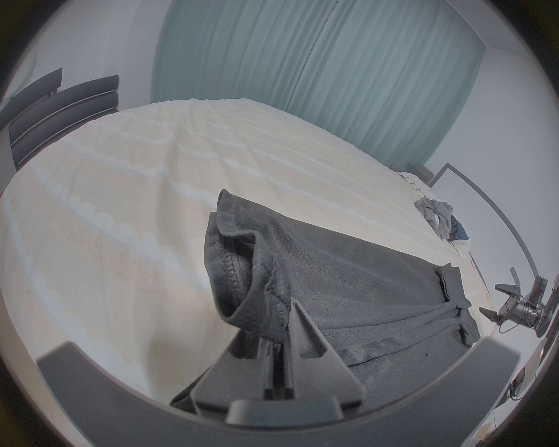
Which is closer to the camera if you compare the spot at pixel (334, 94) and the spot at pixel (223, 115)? spot at pixel (223, 115)
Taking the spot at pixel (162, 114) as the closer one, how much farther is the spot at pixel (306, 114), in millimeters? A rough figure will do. 946
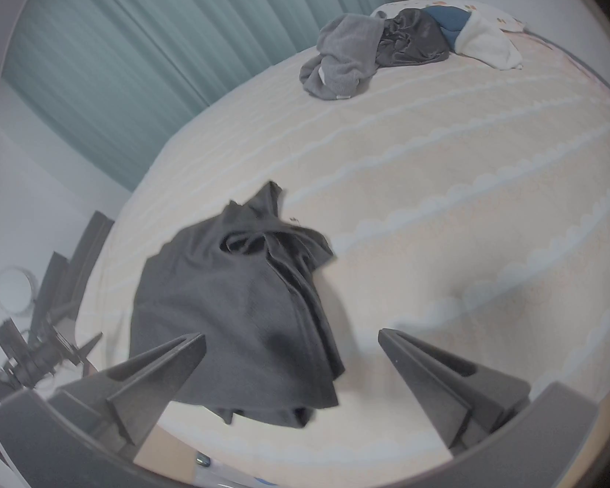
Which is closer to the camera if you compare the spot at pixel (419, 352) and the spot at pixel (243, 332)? spot at pixel (419, 352)
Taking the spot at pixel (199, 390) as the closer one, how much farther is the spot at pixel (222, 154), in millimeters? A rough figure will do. 247
